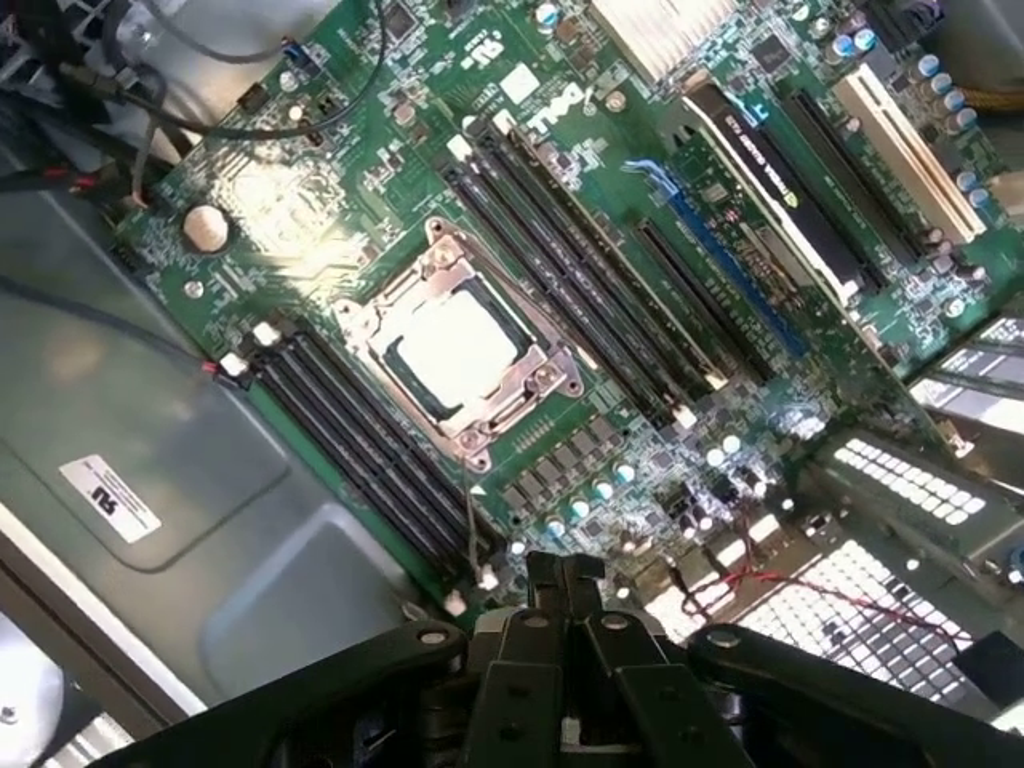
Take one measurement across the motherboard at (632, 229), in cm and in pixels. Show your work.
Actual span ~ 33.0 cm
Endpoints: (254, 406), (950, 81)
Apparent span = sqrt((950 - 254)**2 + (406 - 81)**2) = 768 px
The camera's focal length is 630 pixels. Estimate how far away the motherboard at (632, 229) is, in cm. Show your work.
Depth = focal length * actual span / apparent span = 630 * 33.0 / 768 = 27.1 cm
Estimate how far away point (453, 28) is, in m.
0.265
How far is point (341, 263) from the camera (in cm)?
28.3
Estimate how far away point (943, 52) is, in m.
0.255
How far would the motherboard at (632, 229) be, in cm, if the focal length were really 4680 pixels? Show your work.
Depth = focal length * actual span / apparent span = 4680 * 33.0 / 768 = 201.1 cm
